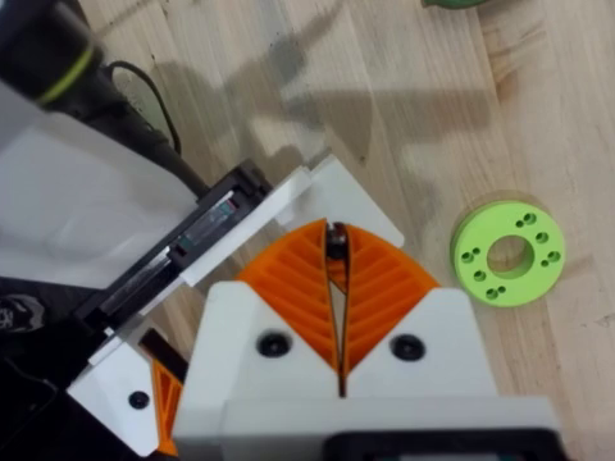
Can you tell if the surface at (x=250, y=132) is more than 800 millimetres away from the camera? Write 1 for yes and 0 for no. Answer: 0
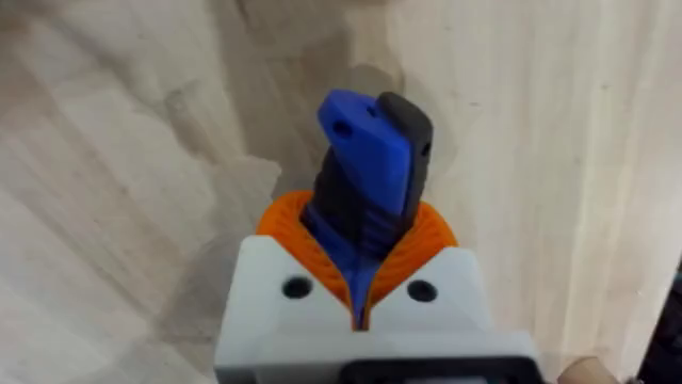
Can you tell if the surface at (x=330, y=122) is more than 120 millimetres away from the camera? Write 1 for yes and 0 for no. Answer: 1
